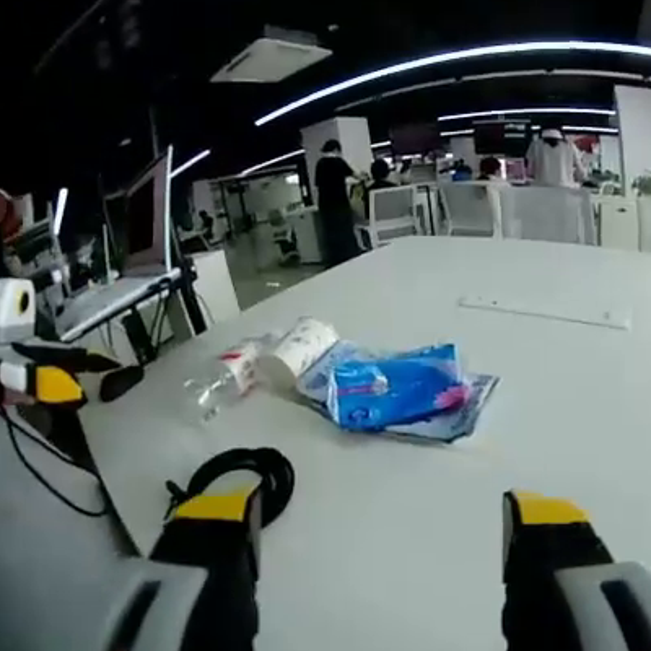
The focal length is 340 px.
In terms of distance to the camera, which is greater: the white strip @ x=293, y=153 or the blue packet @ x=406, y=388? white strip
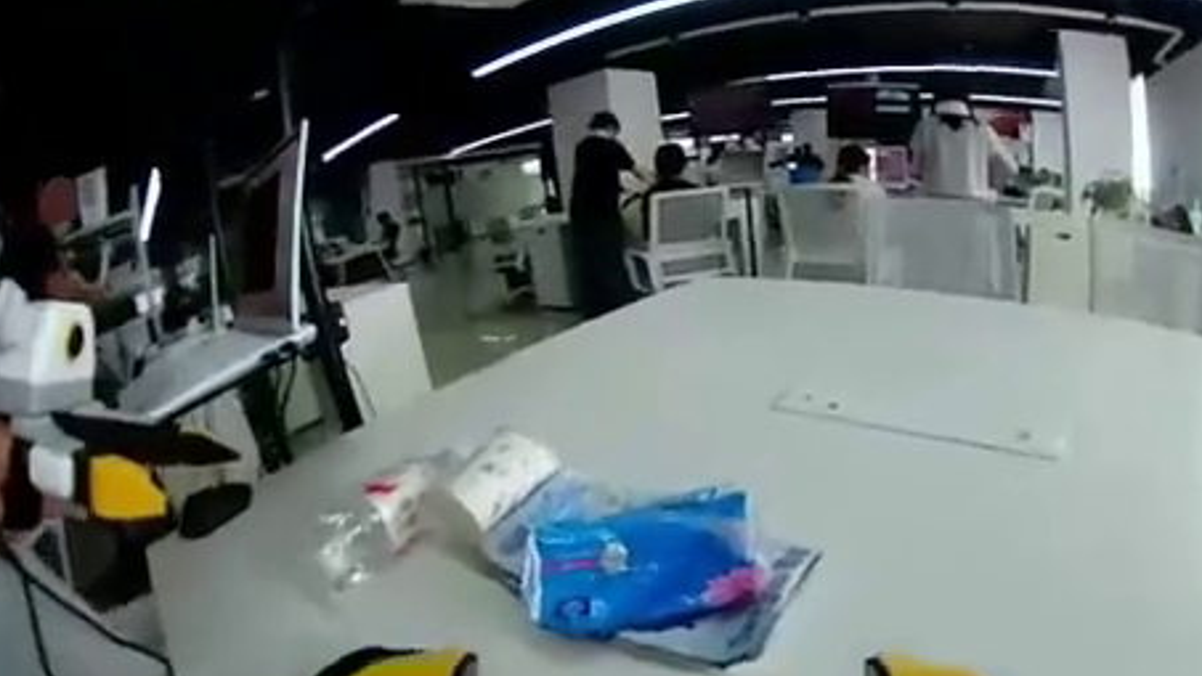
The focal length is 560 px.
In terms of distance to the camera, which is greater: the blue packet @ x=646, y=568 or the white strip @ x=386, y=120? white strip
